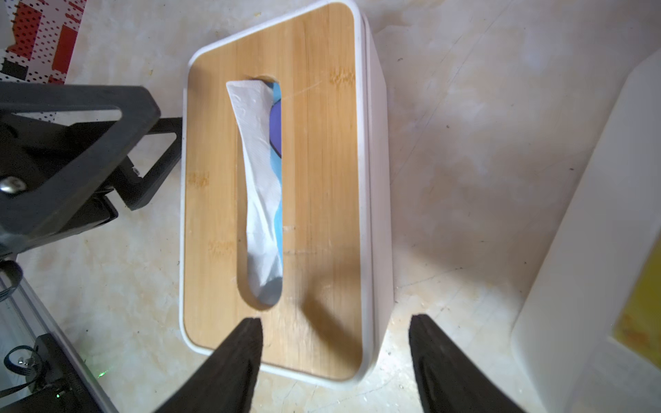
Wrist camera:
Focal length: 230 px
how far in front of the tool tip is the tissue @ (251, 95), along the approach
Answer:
0.080 metres.
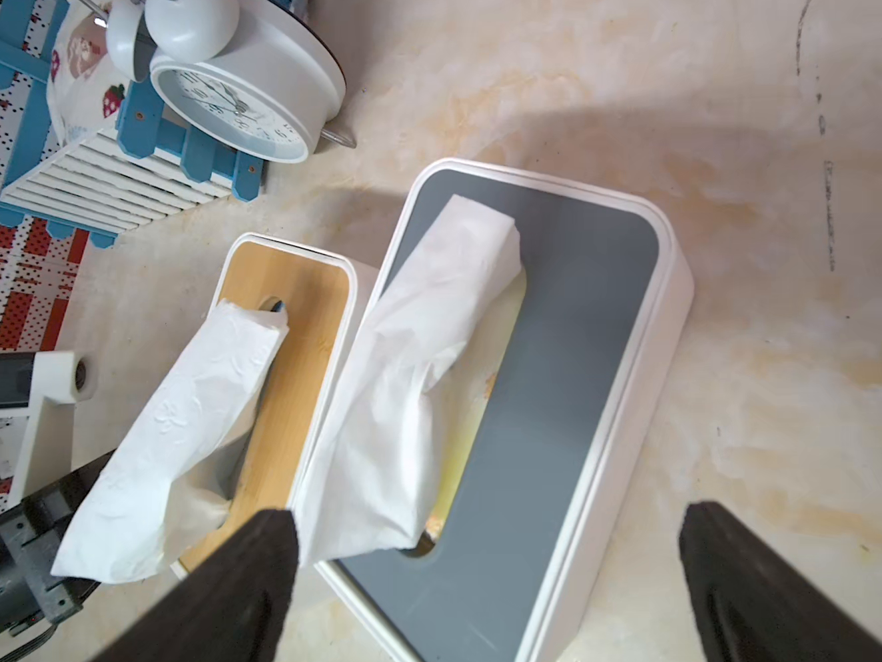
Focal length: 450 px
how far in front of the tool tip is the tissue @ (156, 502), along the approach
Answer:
0.061 metres.
